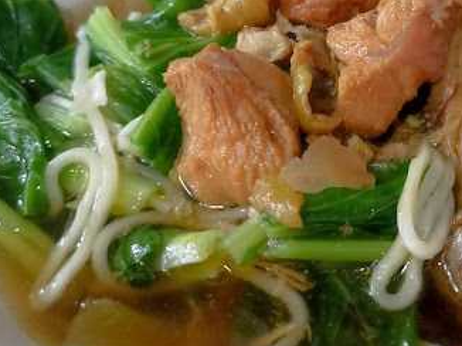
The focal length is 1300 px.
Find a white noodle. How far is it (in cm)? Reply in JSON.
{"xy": [92, 194], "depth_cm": 27.6}
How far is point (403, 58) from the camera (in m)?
0.274
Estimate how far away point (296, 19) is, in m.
0.301
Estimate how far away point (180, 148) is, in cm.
28.1
